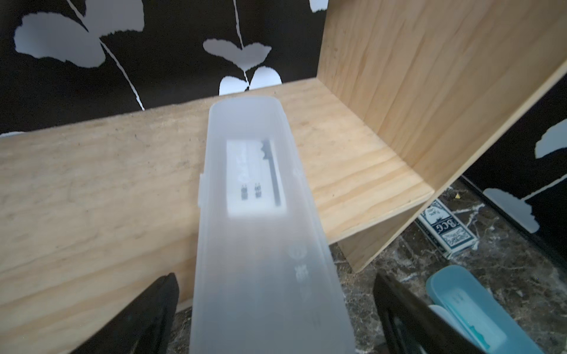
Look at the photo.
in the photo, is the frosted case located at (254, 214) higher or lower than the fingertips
higher
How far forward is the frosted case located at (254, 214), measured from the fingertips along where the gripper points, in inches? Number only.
1.9
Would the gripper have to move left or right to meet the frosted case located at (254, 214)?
left
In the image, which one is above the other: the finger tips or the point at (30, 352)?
the finger tips
